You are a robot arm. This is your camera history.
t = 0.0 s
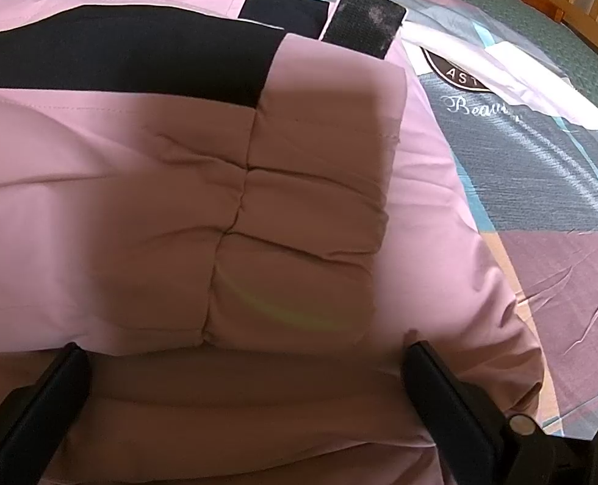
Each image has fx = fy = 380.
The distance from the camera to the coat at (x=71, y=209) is 8.8 cm.
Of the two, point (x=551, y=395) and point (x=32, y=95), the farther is point (x=551, y=395).
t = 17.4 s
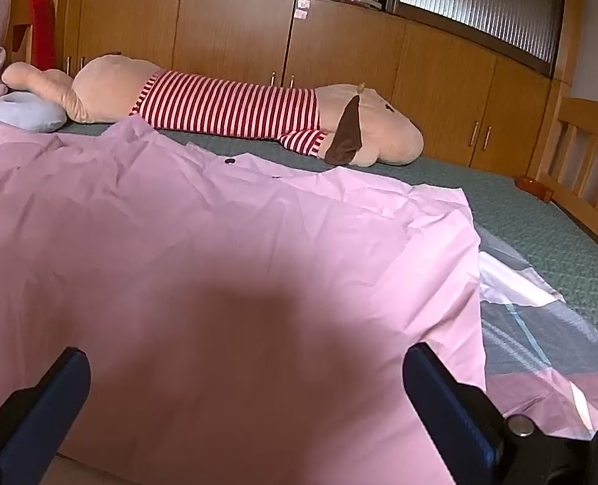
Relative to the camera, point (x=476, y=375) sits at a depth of 23.1 cm.
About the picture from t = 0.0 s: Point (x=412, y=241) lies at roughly 12.1 cm from the camera.
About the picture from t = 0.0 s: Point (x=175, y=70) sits 10.2 cm from the camera.
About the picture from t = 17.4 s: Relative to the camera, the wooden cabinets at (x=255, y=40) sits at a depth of 108.9 cm.
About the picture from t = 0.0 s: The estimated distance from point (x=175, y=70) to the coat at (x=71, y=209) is 5.2 cm.
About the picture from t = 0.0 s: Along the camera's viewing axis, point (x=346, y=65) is 10.7 cm out.
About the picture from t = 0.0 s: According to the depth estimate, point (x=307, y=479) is 9.0 cm from the camera.
